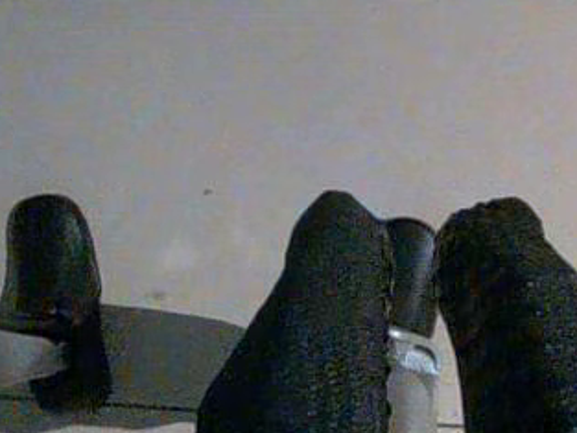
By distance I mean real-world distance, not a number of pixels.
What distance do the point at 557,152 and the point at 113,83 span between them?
387 millimetres

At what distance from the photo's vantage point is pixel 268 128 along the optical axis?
645 mm

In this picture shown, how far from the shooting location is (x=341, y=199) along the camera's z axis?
3.80 inches

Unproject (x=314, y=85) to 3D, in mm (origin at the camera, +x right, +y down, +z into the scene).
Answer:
(22, -113, 635)

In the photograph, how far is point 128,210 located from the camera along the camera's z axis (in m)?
0.673

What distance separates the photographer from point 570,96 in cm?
59.6

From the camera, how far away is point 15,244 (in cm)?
68.0

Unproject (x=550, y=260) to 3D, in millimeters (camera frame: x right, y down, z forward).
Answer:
(29, 5, 81)

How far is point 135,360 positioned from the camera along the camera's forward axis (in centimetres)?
68.3

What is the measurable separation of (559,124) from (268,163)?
0.248 m

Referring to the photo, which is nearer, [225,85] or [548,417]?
[548,417]

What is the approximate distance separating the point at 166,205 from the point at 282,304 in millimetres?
601

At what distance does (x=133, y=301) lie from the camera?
26.70 inches

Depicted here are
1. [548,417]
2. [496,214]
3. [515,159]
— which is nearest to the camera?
[548,417]

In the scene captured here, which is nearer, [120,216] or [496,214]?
[496,214]

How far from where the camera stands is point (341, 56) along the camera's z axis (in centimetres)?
62.8

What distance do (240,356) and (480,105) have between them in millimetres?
572

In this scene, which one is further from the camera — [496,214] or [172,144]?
[172,144]

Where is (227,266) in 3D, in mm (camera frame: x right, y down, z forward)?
(-52, 42, 660)

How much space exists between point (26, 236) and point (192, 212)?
0.469 ft

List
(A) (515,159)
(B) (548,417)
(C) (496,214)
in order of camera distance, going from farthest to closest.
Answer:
(A) (515,159), (C) (496,214), (B) (548,417)

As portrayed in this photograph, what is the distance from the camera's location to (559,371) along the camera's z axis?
6.5 centimetres

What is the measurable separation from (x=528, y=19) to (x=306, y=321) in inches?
23.22
